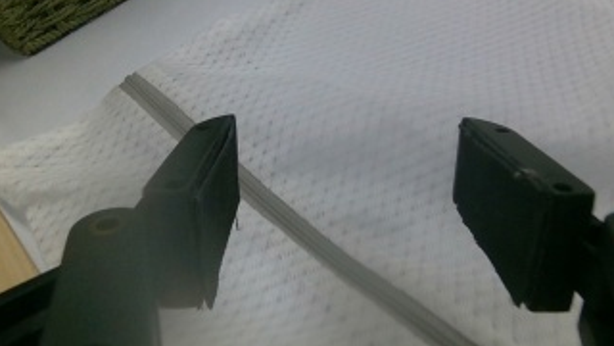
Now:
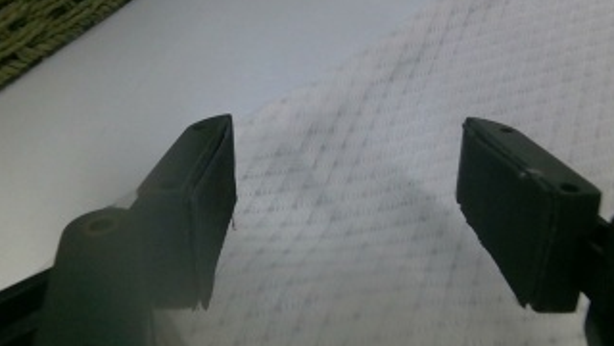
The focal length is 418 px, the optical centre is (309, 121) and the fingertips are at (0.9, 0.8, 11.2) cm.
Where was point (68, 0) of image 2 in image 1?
out of view
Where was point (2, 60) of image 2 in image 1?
[47, 28]
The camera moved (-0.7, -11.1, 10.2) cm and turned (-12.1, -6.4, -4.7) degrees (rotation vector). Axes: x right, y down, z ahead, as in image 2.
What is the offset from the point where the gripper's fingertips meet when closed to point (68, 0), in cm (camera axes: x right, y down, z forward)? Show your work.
In image 1: out of view, so can't triangulate
Depth by eye ≈ 18.3 cm
Right of the camera = (x − centre x) × depth ÷ focal length = (68 − 309) × 18.3 ÷ 418 = -10.6 cm
Down from the camera = (y − centre y) × depth ÷ focal length = (0 − 121) × 18.3 ÷ 418 = -5.3 cm
Offset = (right, down, depth) − fingertips = (-10.6, -5.3, 18.3) − (0.9, 0.8, 11.2) = (-11.5, -6.1, 7.1) cm
If I closed now, would that point be between the fingertips? no
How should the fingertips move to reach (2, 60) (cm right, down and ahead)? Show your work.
In image 1: (47, 28)
Lens distortion: small
Corrected for the turn = (47, 28) rotated by (12.1, 6.4, 4.7) degrees = (103, -82)
Shift in y = -82 − 60 = -142 px
Pixels from centre = -82 − 121 = -203 px
Depth = (focal length × move down − pixels from centre × move ahead) ÷ shift = (418 × (-11.1) − (-203) × 10.2) ÷ (-142) = (-4639.8 − (-2070.6)) ÷ (-142) = -2569.2 ÷ (-142) = 18.1 cm
Right of the camera = (x − centre x) × depth ÷ focal length = (2 − 309) × 18.1 ÷ 418 = -13.3 cm
Down from the camera = (y − centre y) × depth ÷ focal length = (60 − 121) × 18.1 ÷ 418 = -2.6 cm
Offset = (right, down, depth) − fingertips = (-13.3, -2.6, 18.1) − (0.9, 0.8, 11.2) = (-14.2, -3.4, 6.9) cm
If I closed now, would that point be between the fingertips? no
